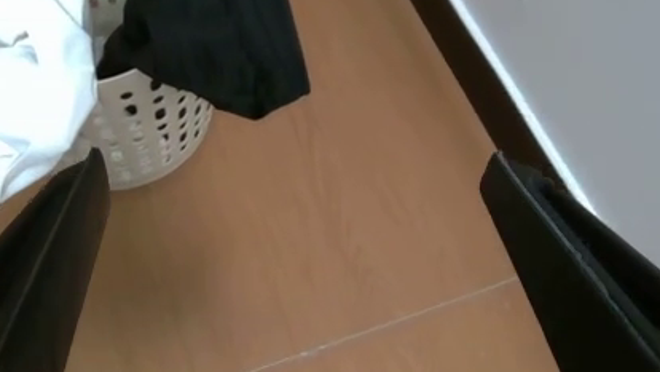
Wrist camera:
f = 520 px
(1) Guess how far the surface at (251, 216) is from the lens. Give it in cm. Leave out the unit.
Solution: 80
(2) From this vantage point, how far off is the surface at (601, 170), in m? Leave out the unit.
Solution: 0.77
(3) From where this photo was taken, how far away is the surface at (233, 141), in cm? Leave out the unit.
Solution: 85
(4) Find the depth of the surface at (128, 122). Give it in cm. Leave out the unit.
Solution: 57
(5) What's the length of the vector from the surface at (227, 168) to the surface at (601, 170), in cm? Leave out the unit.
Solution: 54
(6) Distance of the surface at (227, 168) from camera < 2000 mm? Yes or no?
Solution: Yes.
